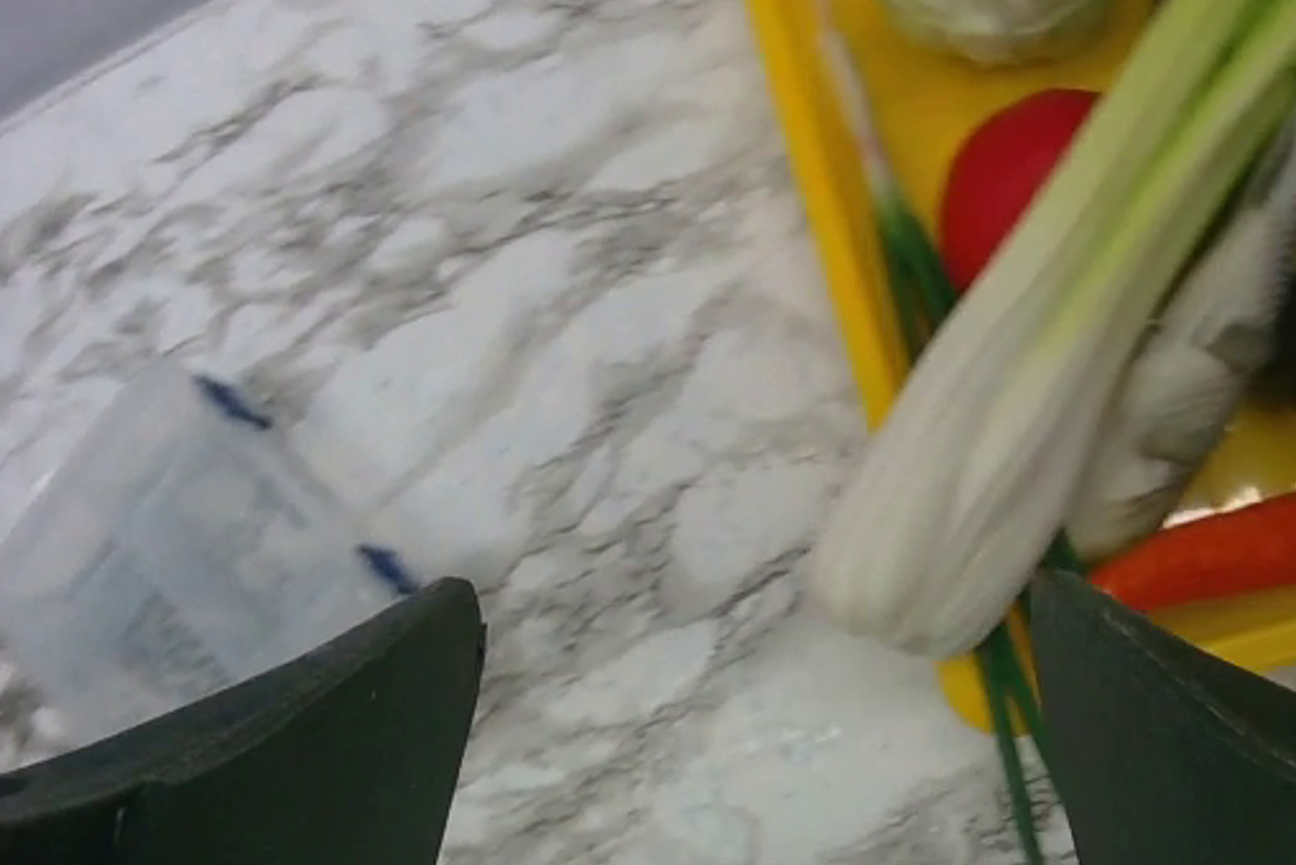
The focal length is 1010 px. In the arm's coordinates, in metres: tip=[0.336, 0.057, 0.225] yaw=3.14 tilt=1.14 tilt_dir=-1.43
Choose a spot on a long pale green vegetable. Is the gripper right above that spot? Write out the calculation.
Long pale green vegetable: pixel (952, 506)
Spot straight below the gripper: (898, 650)
Error right in the image ≈ 0.017 m
Error up in the image ≈ 0.034 m
Image right, in the arm's axes = (cos(yaw), sin(yaw)) = (cos(3.14), sin(3.14)) = (-1.000, 0.002)
Image up, in the arm's axes = (-sin(yaw), cos(yaw)) = (-0.002, -1.000)
Move = error right × image right + error up × image up = 0.017 × (-1.000, 0.002) + 0.034 × (-0.002, -1.000) = (-0.017, -0.034) m
Goal = tip + move = (0.336, 0.057) + (-0.017, -0.034) = (0.319, 0.023) m
Length of the move = √((-0.017)² + (-0.034)²) = 0.038 m
Lined up (within 0.02 m)? 0.038 ≥ 0.02, so no
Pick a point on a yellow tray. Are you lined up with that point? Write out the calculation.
Yellow tray: pixel (1248, 628)
Spot straight below the gripper: (898, 650)
Error right in the image ≈ 0.089 m
Error up in the image ≈ 0.006 m
Image right, in the arm's axes = (cos(yaw), sin(yaw)) = (cos(3.14), sin(3.14)) = (-1.000, 0.002)
Image up, in the arm's axes = (-sin(yaw), cos(yaw)) = (-0.002, -1.000)
Move = error right × image right + error up × image up = 0.089 × (-1.000, 0.002) + 0.006 × (-0.002, -1.000) = (-0.089, -0.006) m
Goal = tip + move = (0.336, 0.057) + (-0.089, -0.006) = (0.247, 0.051) m
Length of the move = √((-0.089)² + (-0.006)²) = 0.089 m
Lined up (within 0.02 m)? 0.089 ≥ 0.02, so no
